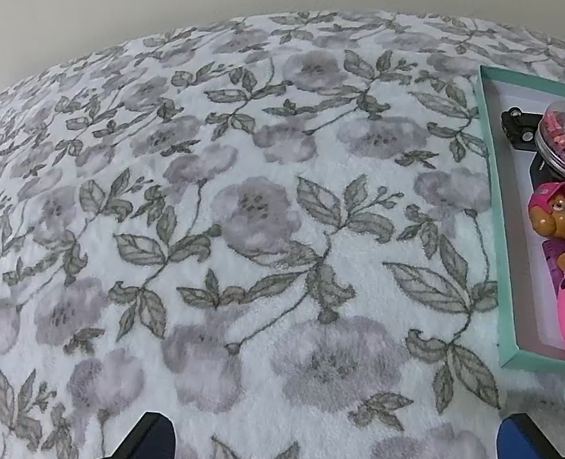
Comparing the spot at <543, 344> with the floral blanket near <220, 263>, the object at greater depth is the floral blanket near <220, 263>.
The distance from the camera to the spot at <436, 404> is 189 mm.
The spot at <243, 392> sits 214 mm from the camera.
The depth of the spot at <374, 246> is 258 mm.
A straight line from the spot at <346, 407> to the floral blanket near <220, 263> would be 130 mm long.
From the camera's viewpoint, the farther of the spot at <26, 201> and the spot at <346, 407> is the spot at <26, 201>.
